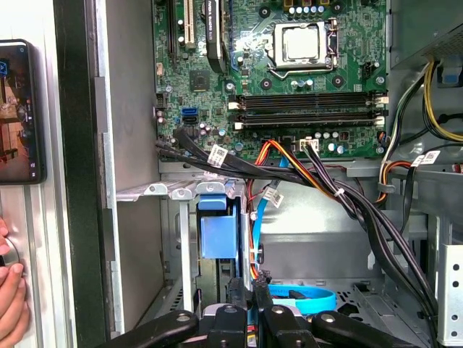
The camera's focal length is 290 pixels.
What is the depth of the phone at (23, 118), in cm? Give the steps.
Physical size ≈ 16.6 cm
Edges: (23, 40), (23, 184)
Apparent size = 184 − 40 = 144 px
Distance = focal length × physical size ÷ apparent size = 290 × 16.6 ÷ 144 = 33.4 cm
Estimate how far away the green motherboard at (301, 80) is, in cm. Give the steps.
Physical size ≈ 24.2 cm
Edges: (156, 80), (385, 80)
Apparent size = 385 − 156 = 229 px
Distance = focal length × physical size ÷ apparent size = 290 × 24.2 ÷ 229 = 30.6 cm
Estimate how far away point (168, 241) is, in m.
0.337
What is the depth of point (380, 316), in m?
0.260
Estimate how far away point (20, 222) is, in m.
0.356
